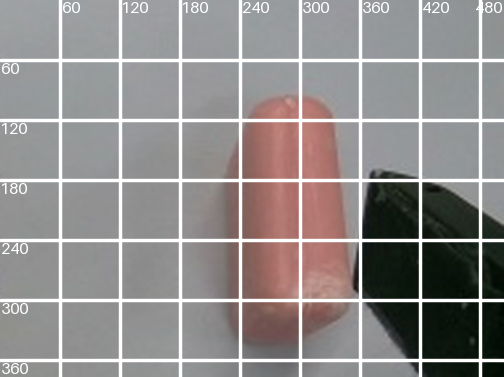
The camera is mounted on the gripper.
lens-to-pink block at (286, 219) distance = 18.3 centimetres
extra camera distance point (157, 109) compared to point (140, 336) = 4.3 centimetres
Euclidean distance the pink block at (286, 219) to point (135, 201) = 7.5 centimetres
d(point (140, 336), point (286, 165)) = 8.3 centimetres
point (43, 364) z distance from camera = 19.6 centimetres
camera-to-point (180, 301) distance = 21.8 centimetres
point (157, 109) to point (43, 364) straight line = 11.9 centimetres
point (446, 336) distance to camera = 8.8 centimetres
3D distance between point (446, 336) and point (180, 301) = 14.3 centimetres
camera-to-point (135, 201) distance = 23.1 centimetres
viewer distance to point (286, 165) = 19.2 centimetres
